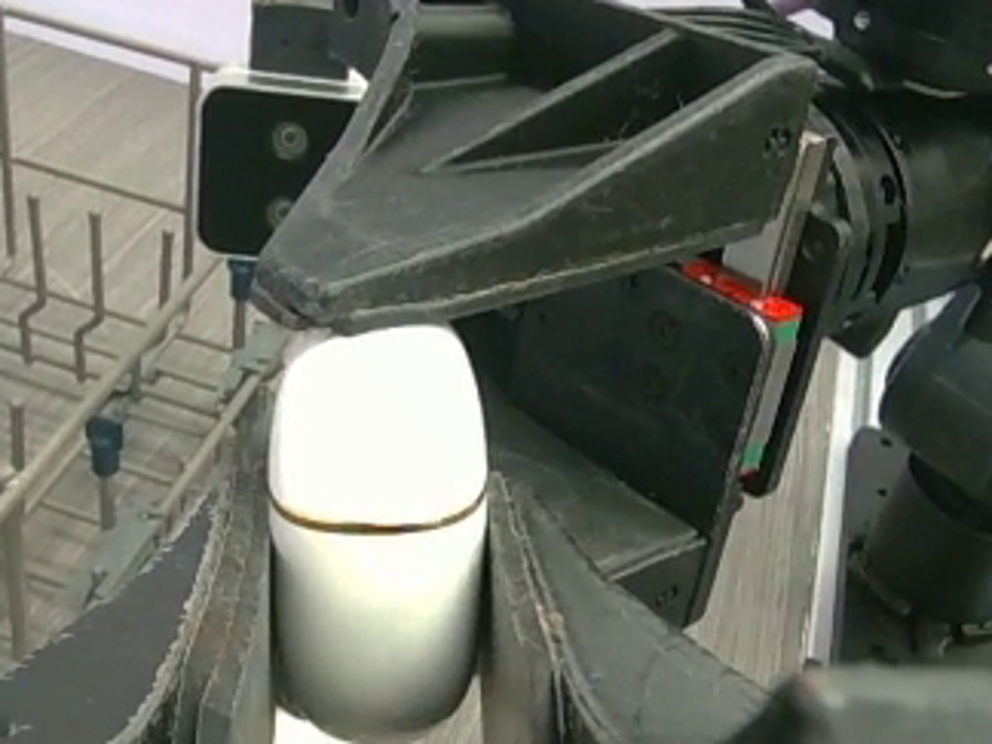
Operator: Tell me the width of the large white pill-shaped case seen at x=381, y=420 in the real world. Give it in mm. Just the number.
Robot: 21
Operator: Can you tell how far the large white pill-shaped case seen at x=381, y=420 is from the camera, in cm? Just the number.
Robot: 12
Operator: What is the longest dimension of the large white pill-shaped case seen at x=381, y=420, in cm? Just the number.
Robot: 4
